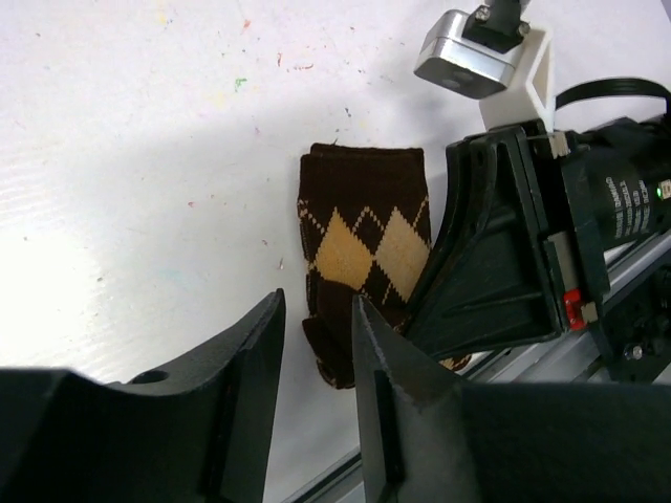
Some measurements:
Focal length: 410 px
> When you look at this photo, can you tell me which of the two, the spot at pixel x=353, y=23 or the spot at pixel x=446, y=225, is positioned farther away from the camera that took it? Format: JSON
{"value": "spot at pixel x=353, y=23"}
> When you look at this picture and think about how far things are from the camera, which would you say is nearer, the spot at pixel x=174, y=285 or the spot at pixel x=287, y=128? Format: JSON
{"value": "spot at pixel x=174, y=285"}
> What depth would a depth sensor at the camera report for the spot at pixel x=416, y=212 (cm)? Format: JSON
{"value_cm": 23.4}
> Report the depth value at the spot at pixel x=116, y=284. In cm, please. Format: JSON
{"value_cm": 19.2}
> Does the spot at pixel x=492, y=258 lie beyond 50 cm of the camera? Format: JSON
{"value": false}
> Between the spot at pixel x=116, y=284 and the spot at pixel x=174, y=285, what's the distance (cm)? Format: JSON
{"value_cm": 2.6}
